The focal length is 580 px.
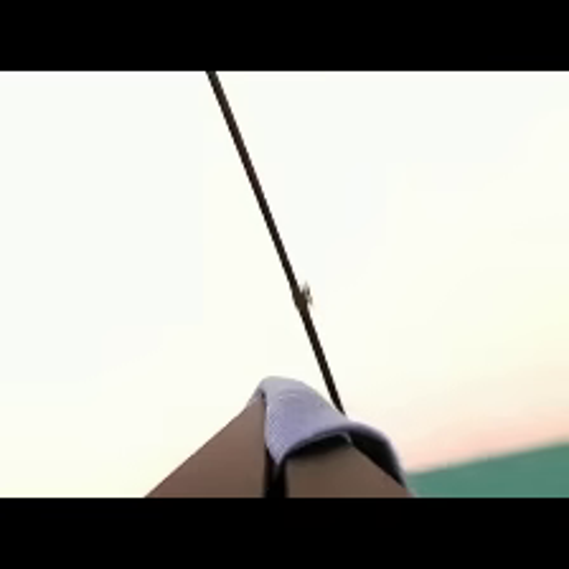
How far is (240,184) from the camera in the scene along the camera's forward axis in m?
0.71

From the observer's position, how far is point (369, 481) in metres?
0.11

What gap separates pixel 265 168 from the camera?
0.70 meters

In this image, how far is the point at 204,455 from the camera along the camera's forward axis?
0.394 feet
